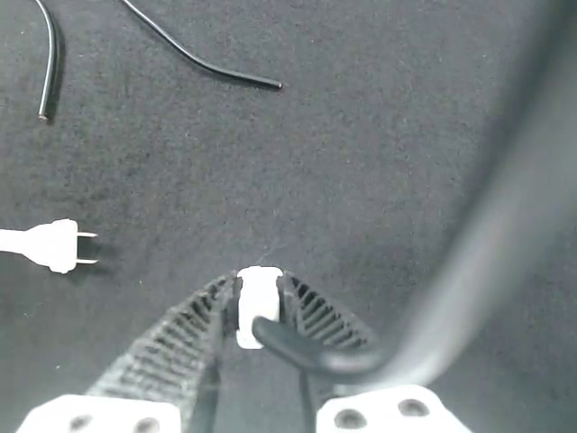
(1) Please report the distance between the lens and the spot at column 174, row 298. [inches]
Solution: roughly 7.6 in
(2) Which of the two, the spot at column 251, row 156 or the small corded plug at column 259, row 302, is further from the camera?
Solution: the spot at column 251, row 156
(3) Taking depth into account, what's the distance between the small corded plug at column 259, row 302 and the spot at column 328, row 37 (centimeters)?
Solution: roughly 16.5 cm
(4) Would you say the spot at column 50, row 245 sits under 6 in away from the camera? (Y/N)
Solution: N
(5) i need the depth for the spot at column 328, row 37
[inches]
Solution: roughly 8.8 in
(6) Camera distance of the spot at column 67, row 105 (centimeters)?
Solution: roughly 21.1 cm
